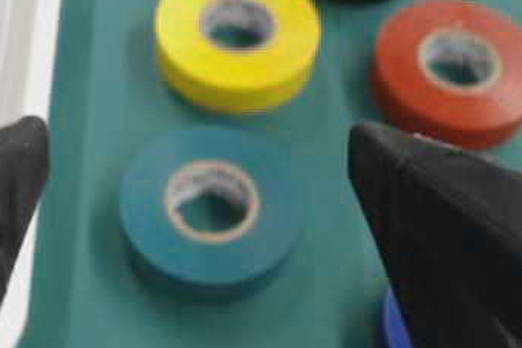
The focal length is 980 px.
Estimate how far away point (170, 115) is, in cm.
42.8
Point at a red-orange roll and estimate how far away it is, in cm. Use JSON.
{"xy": [460, 75], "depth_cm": 45.1}
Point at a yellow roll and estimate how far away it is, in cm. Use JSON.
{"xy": [251, 75], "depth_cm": 42.1}
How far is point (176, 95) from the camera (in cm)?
43.6
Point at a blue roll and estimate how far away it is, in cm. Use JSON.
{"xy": [201, 265], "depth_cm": 36.5}
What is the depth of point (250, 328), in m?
0.369
